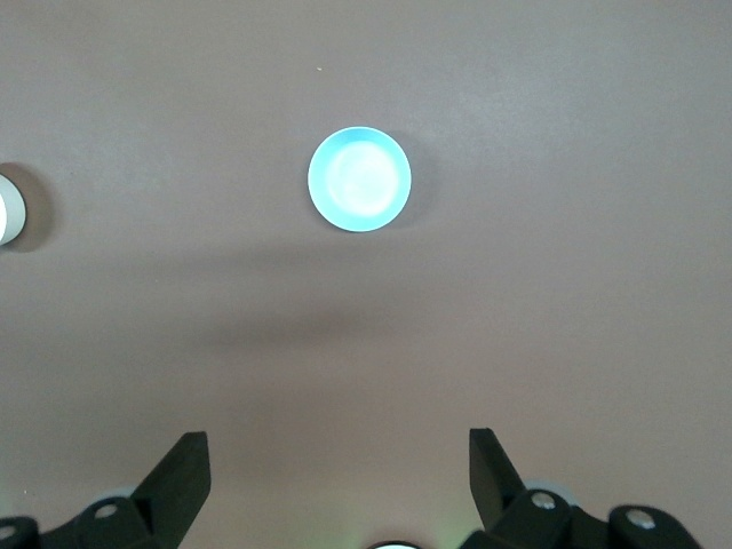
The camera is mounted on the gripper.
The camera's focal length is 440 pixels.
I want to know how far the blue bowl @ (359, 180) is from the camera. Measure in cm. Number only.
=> 54.5
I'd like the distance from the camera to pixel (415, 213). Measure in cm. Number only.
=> 55.7
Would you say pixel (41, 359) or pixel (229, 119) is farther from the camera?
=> pixel (41, 359)
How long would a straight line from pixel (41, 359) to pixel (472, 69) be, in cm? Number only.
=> 71.8
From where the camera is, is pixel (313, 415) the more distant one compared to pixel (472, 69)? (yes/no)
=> yes
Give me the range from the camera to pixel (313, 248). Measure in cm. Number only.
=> 57.7
